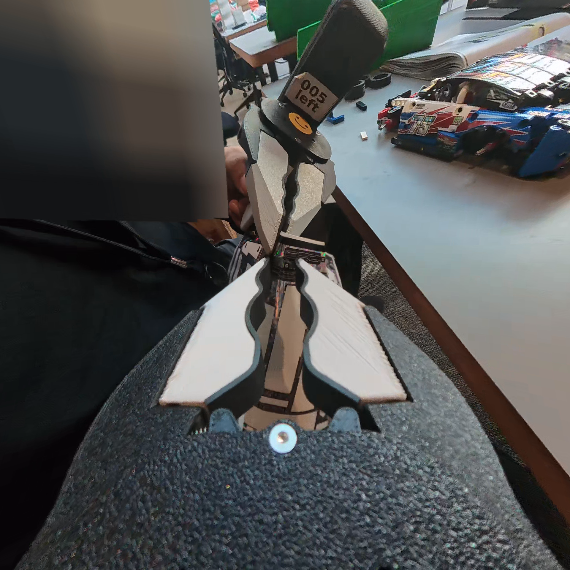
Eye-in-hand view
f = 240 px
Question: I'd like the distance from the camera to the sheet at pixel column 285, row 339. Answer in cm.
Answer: 16.2

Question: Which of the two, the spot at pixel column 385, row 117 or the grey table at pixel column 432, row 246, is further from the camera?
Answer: spot at pixel column 385, row 117

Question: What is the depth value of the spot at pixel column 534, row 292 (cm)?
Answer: 17.7

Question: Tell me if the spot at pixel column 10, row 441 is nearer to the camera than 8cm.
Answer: no

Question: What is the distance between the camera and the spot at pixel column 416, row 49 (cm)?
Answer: 59.5

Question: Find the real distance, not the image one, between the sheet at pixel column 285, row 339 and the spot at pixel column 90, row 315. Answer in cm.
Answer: 13.0

